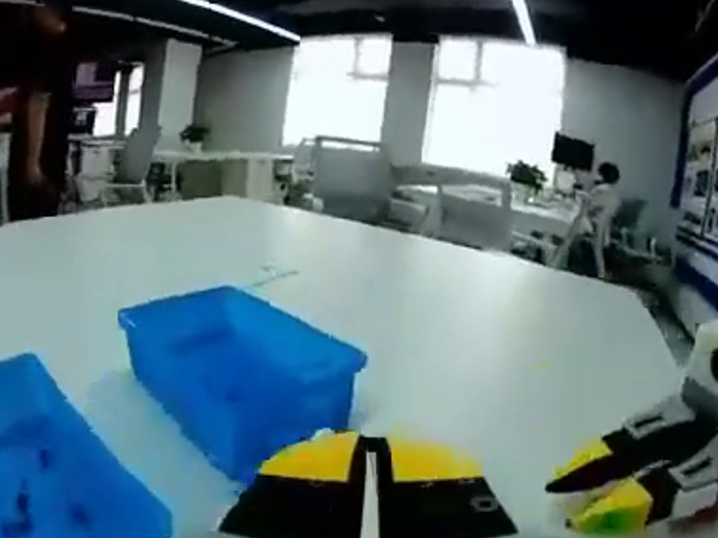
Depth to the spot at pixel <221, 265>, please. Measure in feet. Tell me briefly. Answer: I'd say 1.9 feet.
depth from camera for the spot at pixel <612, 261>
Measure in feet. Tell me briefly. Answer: Maybe 11.1 feet.
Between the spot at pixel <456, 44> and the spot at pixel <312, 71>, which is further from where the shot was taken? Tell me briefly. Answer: My answer is the spot at pixel <312, 71>.
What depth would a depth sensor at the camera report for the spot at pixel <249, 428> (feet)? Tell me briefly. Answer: Maybe 0.7 feet.
